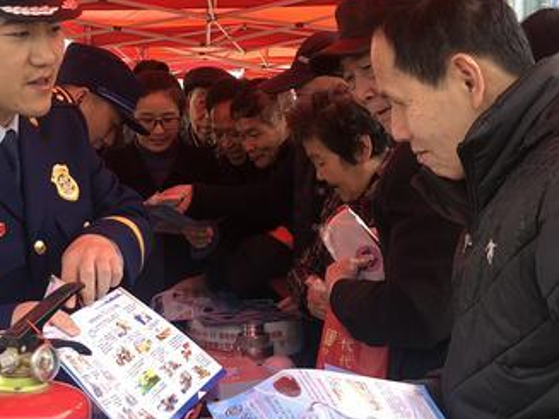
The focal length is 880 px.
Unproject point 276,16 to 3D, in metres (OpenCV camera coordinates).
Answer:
(-0.04, -1.98, 9.06)

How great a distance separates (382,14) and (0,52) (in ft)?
2.13

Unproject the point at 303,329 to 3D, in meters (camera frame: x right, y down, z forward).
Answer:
(0.08, 0.39, 2.87)

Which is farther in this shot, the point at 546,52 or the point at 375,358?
the point at 375,358

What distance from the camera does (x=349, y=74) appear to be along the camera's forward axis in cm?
273

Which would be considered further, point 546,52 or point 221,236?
point 221,236

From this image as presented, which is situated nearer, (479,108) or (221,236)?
(479,108)

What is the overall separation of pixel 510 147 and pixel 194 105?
372 cm

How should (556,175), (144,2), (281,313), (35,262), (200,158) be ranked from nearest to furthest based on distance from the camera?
(556,175)
(35,262)
(281,313)
(200,158)
(144,2)

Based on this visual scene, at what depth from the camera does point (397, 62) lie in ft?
4.24

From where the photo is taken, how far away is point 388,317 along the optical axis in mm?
2044

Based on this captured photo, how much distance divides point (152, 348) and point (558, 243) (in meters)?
0.57

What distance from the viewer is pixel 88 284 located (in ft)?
4.56

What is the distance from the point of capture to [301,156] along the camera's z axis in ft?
10.4

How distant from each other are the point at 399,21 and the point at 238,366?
137 cm

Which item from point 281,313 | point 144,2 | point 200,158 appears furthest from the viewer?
point 144,2

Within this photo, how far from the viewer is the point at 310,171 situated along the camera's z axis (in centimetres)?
304

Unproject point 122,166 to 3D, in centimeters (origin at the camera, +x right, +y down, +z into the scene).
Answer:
(-61, -17, 340)

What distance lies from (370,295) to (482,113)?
0.92 meters

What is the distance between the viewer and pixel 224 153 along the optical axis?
407cm

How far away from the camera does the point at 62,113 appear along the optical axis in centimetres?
182

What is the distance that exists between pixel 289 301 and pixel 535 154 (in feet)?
6.25

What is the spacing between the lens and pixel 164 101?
149 inches
